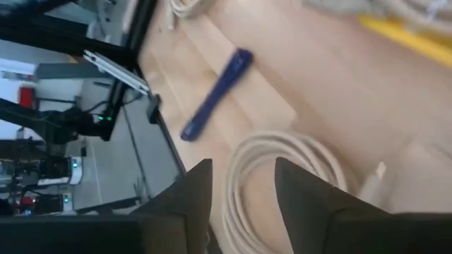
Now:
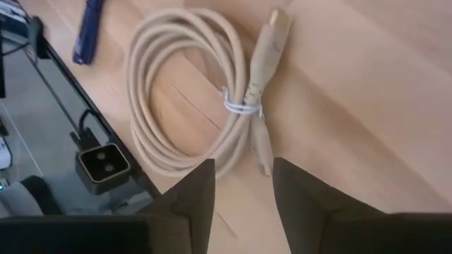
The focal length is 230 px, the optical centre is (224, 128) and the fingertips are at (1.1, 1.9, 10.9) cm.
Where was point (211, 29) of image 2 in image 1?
[315, 155]
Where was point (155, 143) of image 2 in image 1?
[245, 236]
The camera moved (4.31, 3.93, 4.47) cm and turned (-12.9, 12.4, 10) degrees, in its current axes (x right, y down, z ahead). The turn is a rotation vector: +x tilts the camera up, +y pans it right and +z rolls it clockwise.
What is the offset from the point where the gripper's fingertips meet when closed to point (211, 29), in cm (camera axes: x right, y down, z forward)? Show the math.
Same point in image 1: (315, 155)
Lens distortion: small
Without the rotation = (315, 155) rotated by (12.9, -12.4, -10) degrees = (260, 92)
Shift in y = 92 − 29 = 63 px
Pixels from centre = 92 − 128 = -36 px
Depth = (focal length × move down − pixels from centre × move ahead) / shift = (230 × 3.93 − (-36) × 4.47) / 63 = (903.9 − (-160.92)) / 63 = 1064.82 / 63 = 16.9 cm
Right of the camera = (x − centre x) × depth / focal length = (211 − 224) × 16.9 / 230 = -1.0 cm
Down from the camera = (y − centre y) × depth / focal length = (29 − 128) × 16.9 / 230 = -7.3 cm
Offset = (right, down, depth) − fingertips = (-1.0, -7.3, 16.9) − (1.1, 1.9, 10.9) = (-2.1, -9.2, 6.0) cm
Between the fingers? no
